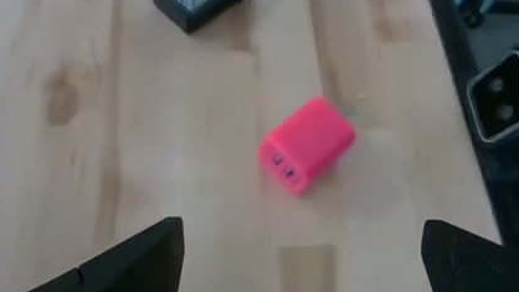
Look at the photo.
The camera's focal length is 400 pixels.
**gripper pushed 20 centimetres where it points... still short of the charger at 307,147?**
no

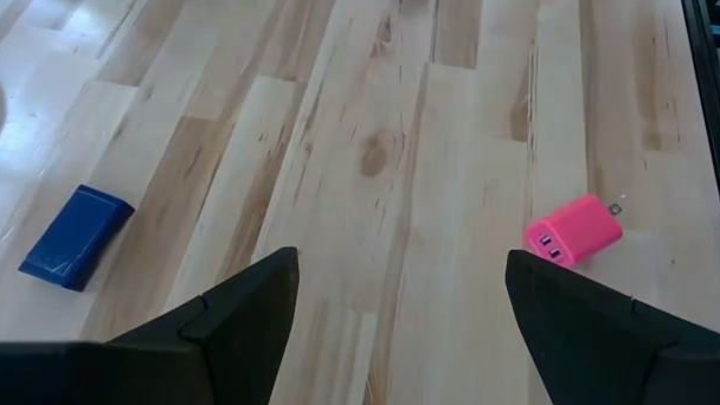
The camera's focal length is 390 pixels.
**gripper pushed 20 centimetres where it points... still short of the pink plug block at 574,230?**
no

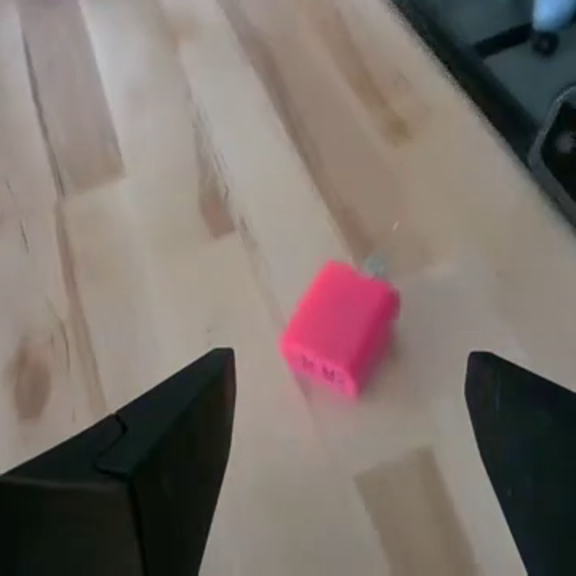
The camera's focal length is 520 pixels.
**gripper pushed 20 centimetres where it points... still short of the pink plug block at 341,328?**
no

